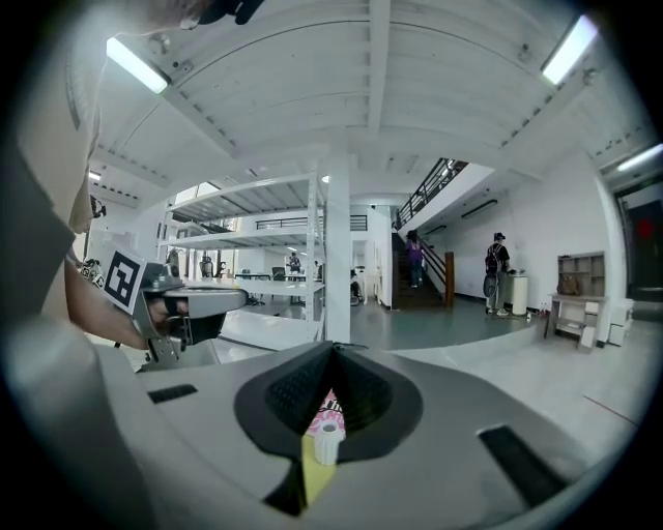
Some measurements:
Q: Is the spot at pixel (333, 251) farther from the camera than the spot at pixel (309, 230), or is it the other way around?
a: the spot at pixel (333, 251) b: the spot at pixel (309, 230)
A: a
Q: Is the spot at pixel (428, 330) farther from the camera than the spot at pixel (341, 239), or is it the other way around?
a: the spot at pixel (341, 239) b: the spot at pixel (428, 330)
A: b
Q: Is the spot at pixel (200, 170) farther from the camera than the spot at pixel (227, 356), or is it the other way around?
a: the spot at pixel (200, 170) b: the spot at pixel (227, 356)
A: a
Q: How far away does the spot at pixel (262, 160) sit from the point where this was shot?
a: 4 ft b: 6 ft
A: b
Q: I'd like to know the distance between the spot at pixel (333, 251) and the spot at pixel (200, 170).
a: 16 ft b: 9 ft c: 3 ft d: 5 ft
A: b
